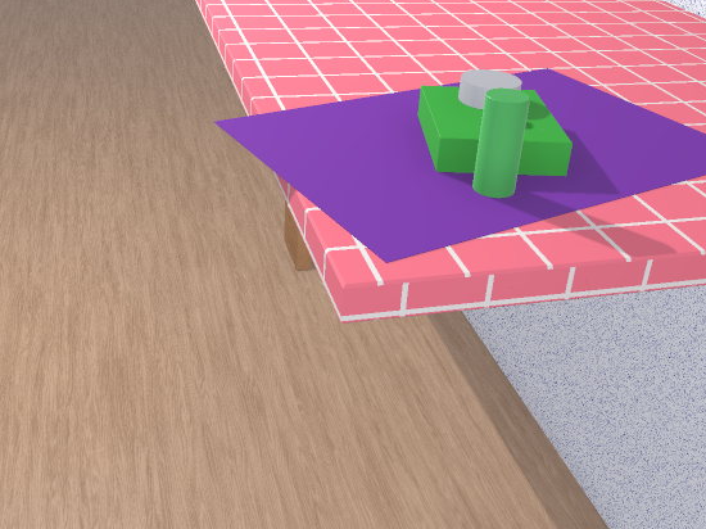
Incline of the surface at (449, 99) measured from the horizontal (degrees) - 0 deg
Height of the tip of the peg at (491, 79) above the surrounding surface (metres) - 0.02 m
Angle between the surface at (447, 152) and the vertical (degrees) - 0 deg
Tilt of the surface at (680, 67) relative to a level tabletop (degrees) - 0 deg
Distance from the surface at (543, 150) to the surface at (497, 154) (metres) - 0.07 m
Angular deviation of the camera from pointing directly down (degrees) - 59 deg
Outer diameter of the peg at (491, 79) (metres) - 0.05 m
